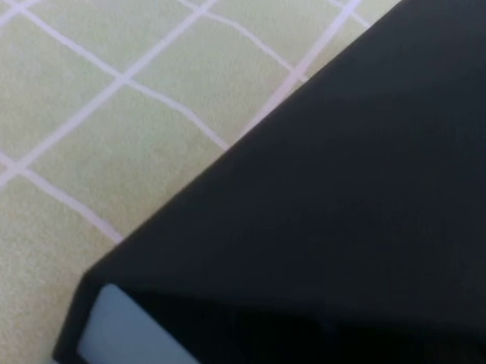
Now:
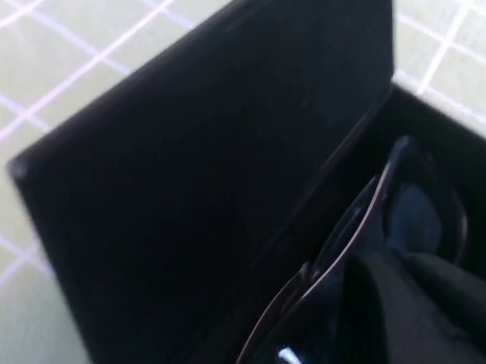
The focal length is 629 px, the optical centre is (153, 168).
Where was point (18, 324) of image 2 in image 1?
[8, 247]
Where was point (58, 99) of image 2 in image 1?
out of view
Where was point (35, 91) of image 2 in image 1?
out of view
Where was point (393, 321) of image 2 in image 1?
on the gripper
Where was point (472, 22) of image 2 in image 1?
out of view
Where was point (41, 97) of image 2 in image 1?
out of view
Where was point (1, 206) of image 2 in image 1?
out of view
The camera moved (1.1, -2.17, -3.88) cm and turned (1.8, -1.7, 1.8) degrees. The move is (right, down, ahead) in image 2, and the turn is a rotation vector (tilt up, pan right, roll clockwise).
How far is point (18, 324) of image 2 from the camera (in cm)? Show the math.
Same point in image 1: (8, 247)
Lens distortion: small
Corrected for the turn = (8, 247) rotated by (-1.8, 1.7, -1.8) degrees = (30, 271)
Disparity in y = 271 - 324 = -53 px
Pixels from centre = 271 - 168 = 103 px
Depth = (focal length × move down - pixels from centre × move ahead) / disparity = (629 × (-2.17) - 103 × (-3.88)) / (-53) = (-1364.93 - (-399.64)) / (-53) = -965.29 / (-53) = 18.2 cm
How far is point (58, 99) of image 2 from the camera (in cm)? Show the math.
Same point in image 1: out of view, so can't triangulate
Estimated depth ≈ 24.3 cm
